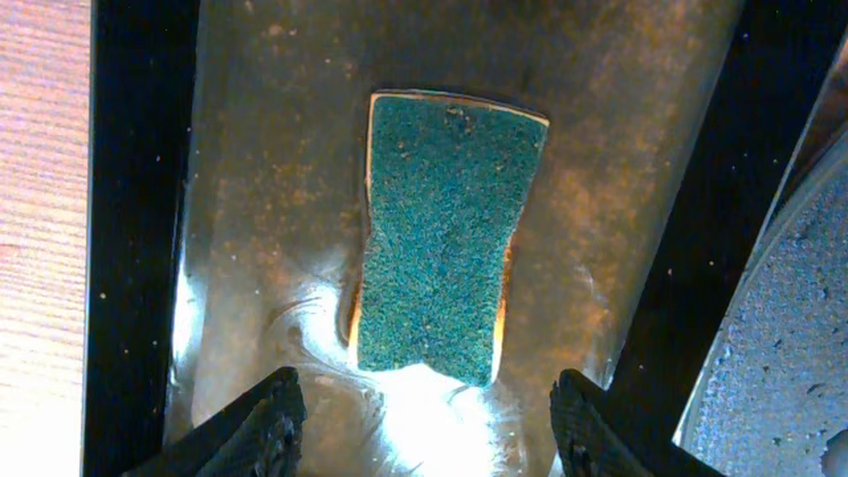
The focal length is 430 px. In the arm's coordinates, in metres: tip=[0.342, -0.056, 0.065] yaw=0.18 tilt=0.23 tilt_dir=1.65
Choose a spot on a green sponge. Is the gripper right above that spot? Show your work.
Green sponge: at (437, 231)
Going straight down, the gripper lands at: (421, 315)
Error right in the picture ≈ 0.005 m
Error up in the picture ≈ 0.028 m
Picture right, in the arm's axes = (cos(yaw), sin(yaw)) = (cos(0.18), sin(0.18)) = (0.984, 0.179)
Picture up, in the arm's axes = (-sin(yaw), cos(yaw)) = (-0.179, 0.984)
Move = error right × picture right + error up × picture up = 0.005 × (0.984, 0.179) + 0.028 × (-0.179, 0.984) = (0.000, 0.028) m
Target = tip + move = (0.342, -0.056) + (0.000, 0.028) = (0.342, -0.028) m
Distance to move = √(0.000² + 0.028²) = 0.028 m
Lined up (within 0.02 m)? 0.028 ≥ 0.02, so no
